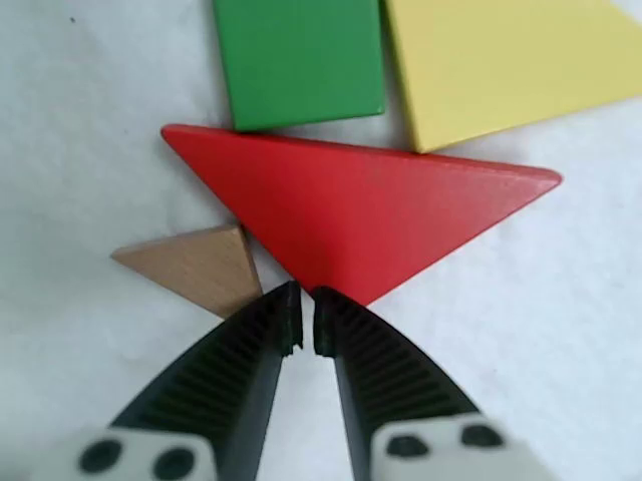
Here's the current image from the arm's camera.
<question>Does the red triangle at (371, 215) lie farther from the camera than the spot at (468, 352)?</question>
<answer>no</answer>
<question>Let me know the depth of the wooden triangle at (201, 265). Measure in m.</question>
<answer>Somewhere near 0.114 m.</answer>
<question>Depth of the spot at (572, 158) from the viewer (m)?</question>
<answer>Roughly 0.114 m from the viewpoint.</answer>
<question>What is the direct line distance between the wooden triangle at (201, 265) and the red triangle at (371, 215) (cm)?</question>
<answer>Close to 4.4 cm.</answer>
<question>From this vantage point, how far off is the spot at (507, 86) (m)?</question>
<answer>About 0.095 m.</answer>
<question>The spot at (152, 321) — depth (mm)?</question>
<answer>It's roughly 131 mm from the lens.</answer>
